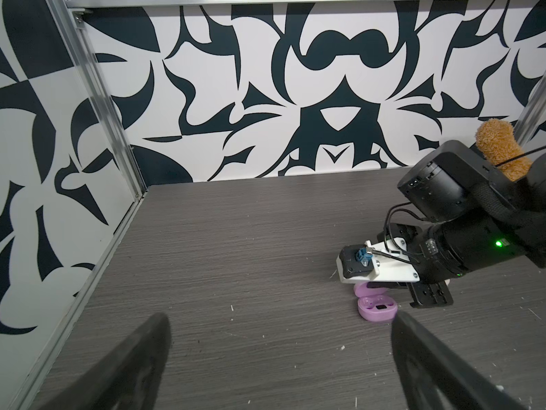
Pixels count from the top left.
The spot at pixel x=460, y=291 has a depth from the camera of 392 mm.
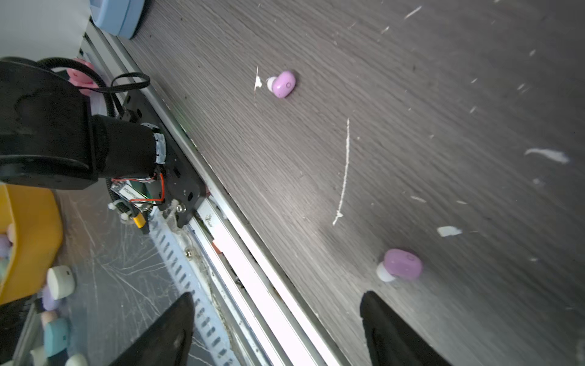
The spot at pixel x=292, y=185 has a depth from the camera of 182 mm.
